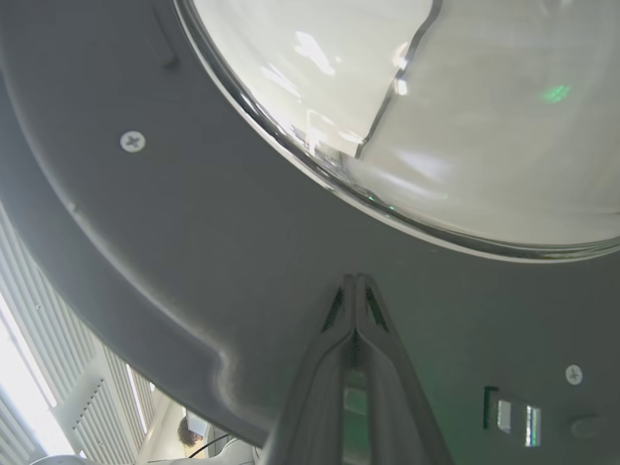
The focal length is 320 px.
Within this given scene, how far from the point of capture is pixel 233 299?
0.279 feet

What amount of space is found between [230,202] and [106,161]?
33mm

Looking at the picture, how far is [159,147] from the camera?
93mm

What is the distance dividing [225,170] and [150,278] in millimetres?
36

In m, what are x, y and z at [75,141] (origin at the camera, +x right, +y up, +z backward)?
(-0.061, 0.024, -0.088)

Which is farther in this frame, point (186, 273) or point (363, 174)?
point (363, 174)

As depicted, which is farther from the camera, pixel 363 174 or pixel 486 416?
pixel 363 174

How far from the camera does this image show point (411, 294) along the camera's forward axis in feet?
0.333

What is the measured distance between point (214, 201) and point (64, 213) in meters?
0.036

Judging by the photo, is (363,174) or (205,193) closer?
(205,193)

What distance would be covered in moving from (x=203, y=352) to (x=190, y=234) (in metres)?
0.031

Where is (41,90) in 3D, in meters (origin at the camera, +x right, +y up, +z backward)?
(-0.074, 0.039, -0.091)

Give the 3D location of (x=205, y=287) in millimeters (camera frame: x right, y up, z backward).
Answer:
(-27, -14, -85)

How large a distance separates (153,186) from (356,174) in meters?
0.068

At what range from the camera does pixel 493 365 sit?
3.67 inches

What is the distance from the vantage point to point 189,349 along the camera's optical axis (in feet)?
0.262

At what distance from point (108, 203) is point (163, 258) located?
2.0 cm

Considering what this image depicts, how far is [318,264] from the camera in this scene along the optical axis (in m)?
0.100

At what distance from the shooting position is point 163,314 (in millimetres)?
81

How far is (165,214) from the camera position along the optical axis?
89mm

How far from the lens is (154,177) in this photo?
90mm
